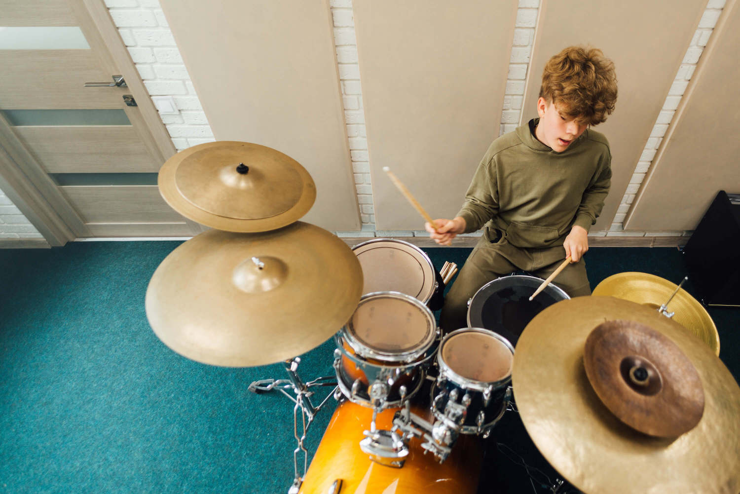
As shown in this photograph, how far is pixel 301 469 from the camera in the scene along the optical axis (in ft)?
4.86

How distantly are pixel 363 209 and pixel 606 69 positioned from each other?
1.44 meters

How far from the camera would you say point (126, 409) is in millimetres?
1697

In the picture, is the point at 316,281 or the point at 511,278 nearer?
the point at 316,281

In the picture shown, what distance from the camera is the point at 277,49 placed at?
1.60 meters

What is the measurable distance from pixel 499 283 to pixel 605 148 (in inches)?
26.7

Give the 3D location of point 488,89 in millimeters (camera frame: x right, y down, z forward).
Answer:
(569, -757, 1666)

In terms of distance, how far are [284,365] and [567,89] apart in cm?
130

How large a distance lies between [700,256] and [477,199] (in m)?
1.58

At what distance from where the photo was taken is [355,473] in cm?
102

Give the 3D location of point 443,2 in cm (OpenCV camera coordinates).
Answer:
(30, -101, 144)

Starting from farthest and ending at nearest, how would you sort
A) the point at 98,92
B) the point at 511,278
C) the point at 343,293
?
the point at 98,92, the point at 511,278, the point at 343,293

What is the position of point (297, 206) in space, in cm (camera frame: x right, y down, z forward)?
(-23, -13, 108)

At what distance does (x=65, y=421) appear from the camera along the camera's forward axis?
1.67 metres

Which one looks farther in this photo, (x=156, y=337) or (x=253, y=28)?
(x=156, y=337)

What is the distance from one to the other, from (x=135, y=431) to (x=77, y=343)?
73cm

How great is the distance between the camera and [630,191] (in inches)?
80.9

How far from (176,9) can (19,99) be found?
3.87 feet

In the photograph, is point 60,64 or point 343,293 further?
point 60,64

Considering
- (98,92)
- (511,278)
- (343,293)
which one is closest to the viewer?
(343,293)

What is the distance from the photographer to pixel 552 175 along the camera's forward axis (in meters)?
1.35

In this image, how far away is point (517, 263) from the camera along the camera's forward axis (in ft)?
4.91

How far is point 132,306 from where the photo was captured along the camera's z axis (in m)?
2.12
